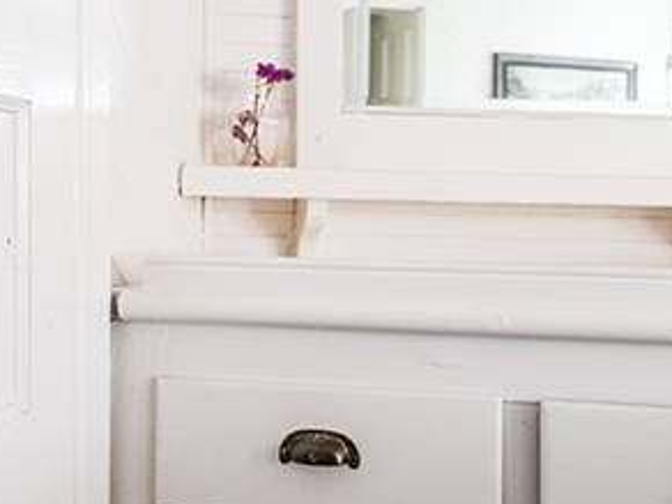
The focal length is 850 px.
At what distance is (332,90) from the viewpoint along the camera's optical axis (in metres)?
1.52

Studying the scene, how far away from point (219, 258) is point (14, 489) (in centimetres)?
36

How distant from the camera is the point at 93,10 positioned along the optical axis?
99 centimetres

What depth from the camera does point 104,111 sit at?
3.40 feet

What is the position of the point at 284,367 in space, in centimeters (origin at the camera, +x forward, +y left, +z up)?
(106, 7, -14)

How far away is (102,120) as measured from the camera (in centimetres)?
103

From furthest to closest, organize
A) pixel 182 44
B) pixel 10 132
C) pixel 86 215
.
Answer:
pixel 182 44 > pixel 86 215 > pixel 10 132

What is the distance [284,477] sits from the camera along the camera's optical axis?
3.47 ft

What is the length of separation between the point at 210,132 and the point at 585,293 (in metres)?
0.77

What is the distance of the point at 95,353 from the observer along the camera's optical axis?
102 cm

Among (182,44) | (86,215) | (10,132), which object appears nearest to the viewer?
(10,132)

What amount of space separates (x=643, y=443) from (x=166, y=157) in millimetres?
813

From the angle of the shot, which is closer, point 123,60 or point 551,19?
point 123,60

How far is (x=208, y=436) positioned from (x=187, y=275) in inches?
7.9

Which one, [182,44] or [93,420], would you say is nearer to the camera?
[93,420]

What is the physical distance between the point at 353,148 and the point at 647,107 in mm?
520

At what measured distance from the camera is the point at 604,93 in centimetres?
154

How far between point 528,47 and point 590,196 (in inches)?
11.3

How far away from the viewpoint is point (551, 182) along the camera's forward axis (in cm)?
147

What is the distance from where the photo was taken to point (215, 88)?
1.53m

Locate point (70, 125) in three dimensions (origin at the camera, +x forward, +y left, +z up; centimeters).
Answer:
(95, 31, 15)

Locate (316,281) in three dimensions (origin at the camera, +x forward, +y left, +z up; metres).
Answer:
(1.05, 0.03, -0.03)

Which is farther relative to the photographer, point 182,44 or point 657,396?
point 182,44
